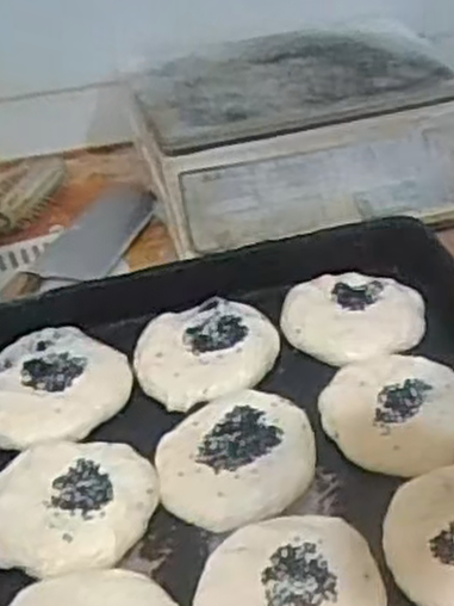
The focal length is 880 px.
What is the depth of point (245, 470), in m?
0.581
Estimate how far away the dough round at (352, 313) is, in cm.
68.8
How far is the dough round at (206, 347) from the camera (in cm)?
67.0
